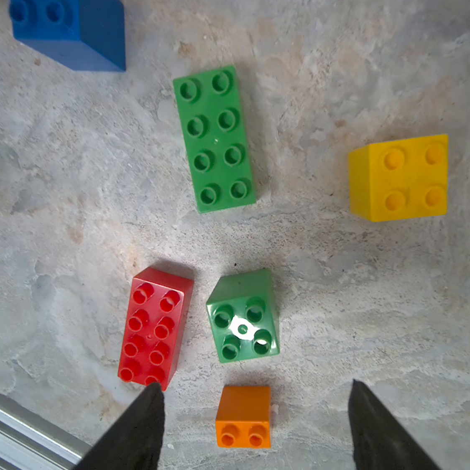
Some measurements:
Query: How much should the hand move in the plane perpendicular to the gripper's axis to point right at the lego bricks at (214,138) (mm)? A rough figure will do.
Result: To face the lego bricks at (214,138) head-on, the hand should translate 21 mm left and 64 mm up.
Query: Approach-axis distance from fingertips to the lego bricks at (214,138), please. In mm, please. A rough figure will do.
Result: Only counting the approach direction, the lego bricks at (214,138) are forward of the fingertip plane by 88 mm.
